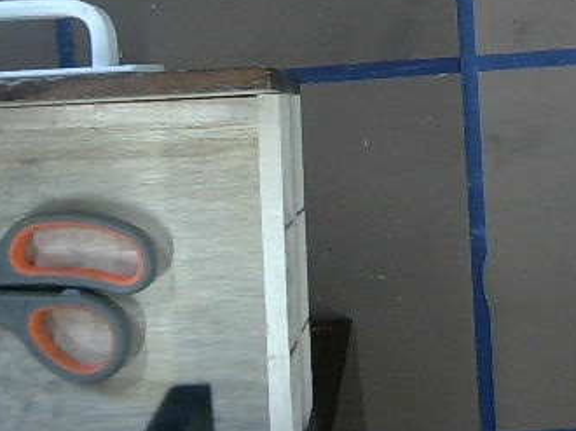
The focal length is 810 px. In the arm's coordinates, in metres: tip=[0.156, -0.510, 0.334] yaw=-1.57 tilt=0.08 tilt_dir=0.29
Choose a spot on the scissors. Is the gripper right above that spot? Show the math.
Scissors: pixel (35, 283)
Where the gripper would land: (428, 179)
Offset right in the image ≈ -0.185 m
Offset up in the image ≈ -0.030 m
Image right, in the arm's axes = (cos(yaw), sin(yaw)) = (cos(-1.57), sin(-1.57)) = (0.001, -1.000)
Image up, in the arm's axes = (-sin(yaw), cos(yaw)) = (1.000, 0.001)
Move = offset right × image right + offset up × image up = -0.185 × (0.001, -1.000) + (-0.030) × (1.000, 0.001) = (-0.030, 0.185) m
Goal = tip + move = (0.156, -0.510) + (-0.030, 0.185) = (0.126, -0.325) m
Distance to move = √((-0.030)² + 0.185²) = 0.187 m
Lined up (within 0.02 m)? 0.187 ≥ 0.02, so no
